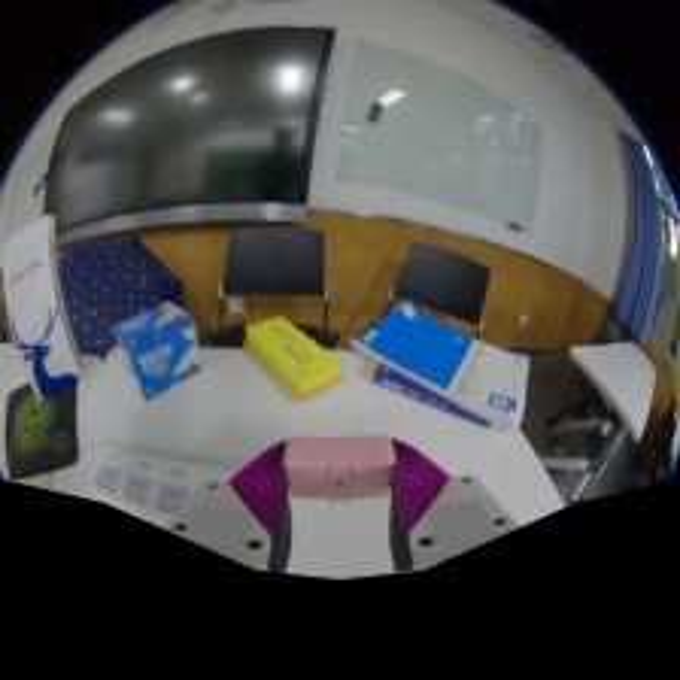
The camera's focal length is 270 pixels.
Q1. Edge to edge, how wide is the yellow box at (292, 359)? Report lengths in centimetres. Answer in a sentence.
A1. I'd put it at 8.0 centimeters.

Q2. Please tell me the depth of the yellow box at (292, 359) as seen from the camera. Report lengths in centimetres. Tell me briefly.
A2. About 36.6 centimeters from the camera.

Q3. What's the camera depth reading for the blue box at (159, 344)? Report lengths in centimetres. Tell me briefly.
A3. About 28.9 centimeters.

